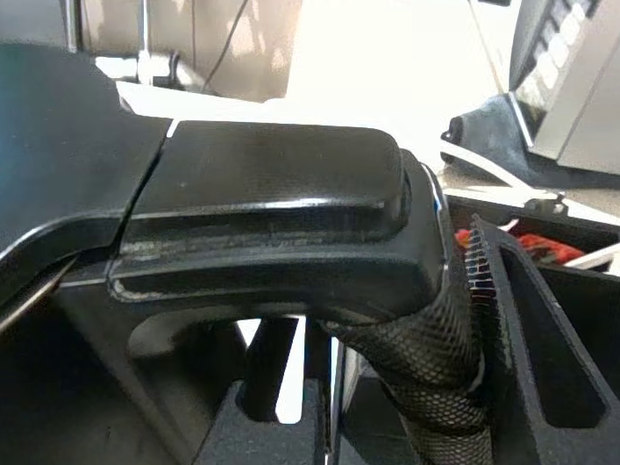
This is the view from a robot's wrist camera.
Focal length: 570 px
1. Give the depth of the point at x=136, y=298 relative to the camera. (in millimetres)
Approx. 79 mm
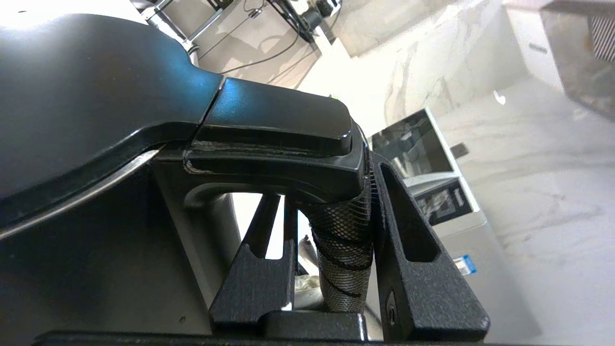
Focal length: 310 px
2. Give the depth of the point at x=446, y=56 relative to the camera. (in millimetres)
Approx. 1487 mm
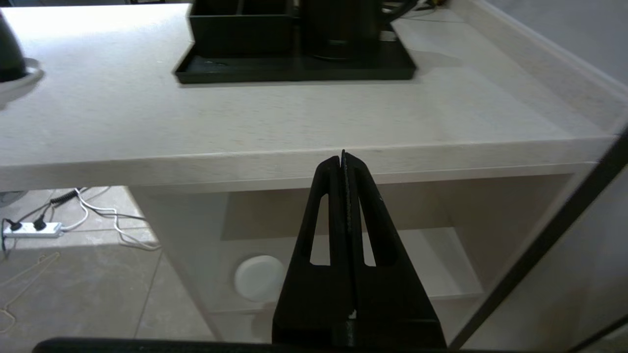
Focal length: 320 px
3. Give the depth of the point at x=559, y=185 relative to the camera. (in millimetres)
Approx. 429 mm
